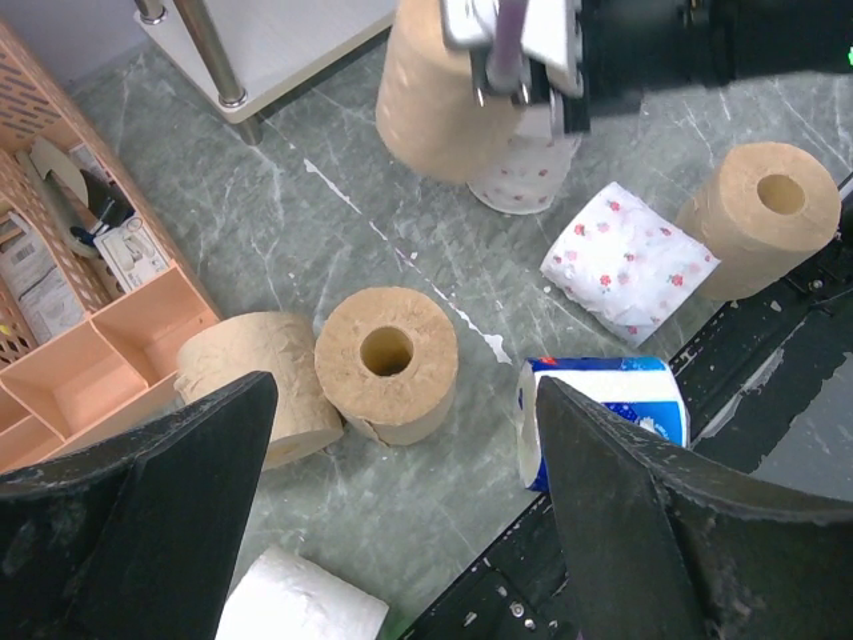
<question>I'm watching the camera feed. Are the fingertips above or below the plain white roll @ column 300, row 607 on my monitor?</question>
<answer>above</answer>
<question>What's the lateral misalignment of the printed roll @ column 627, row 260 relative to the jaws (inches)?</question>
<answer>right by 6.5</answer>
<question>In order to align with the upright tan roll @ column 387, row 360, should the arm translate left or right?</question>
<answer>left</answer>
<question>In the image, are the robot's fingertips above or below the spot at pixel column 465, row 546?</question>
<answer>above</answer>
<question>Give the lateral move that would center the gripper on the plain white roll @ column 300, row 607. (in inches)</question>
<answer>left by 3.4</answer>
